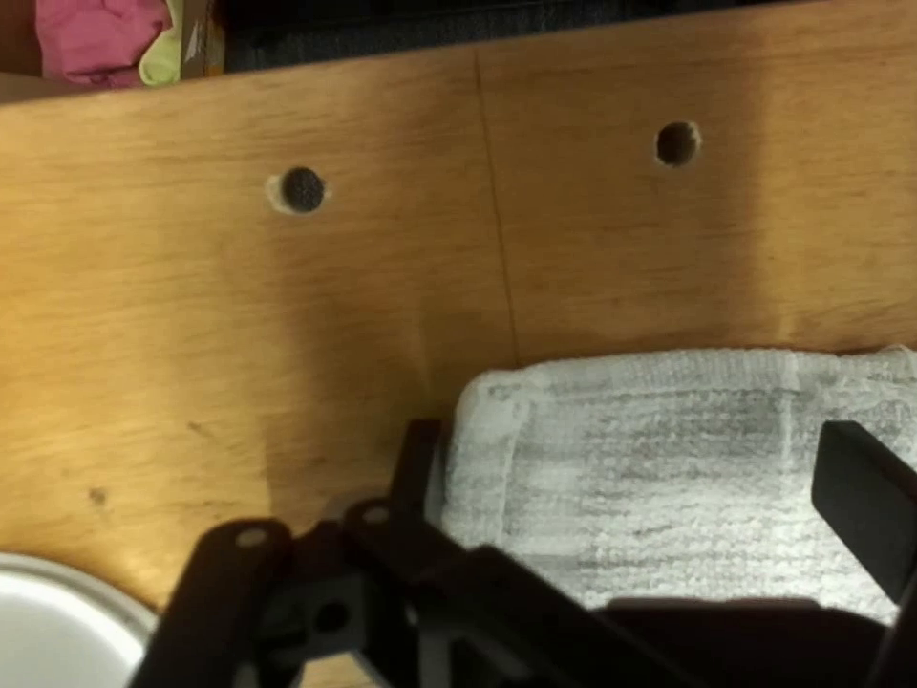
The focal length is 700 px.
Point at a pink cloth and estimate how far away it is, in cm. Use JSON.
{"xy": [95, 32], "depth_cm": 84.2}
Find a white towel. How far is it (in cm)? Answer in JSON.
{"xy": [634, 457], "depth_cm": 16.5}
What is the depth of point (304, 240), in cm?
14.8
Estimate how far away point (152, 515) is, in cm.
15.9
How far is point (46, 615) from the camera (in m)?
0.146
